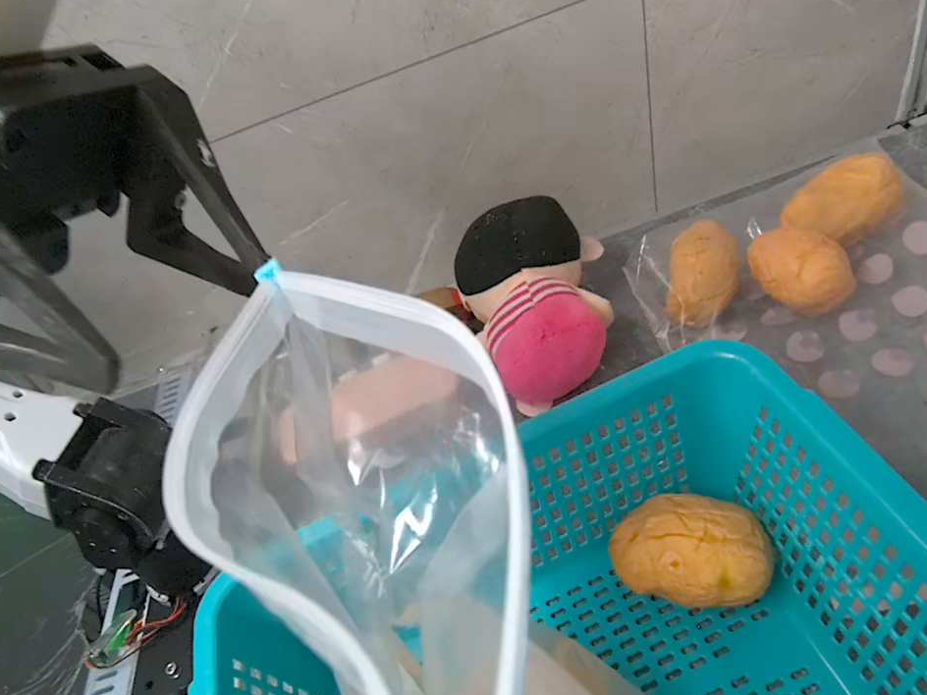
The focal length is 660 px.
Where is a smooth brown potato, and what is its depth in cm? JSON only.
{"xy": [798, 262], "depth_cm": 49.1}
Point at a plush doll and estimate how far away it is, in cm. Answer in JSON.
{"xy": [523, 250], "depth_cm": 55.2}
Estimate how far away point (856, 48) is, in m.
0.647
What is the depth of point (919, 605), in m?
0.287
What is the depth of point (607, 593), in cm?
41.8
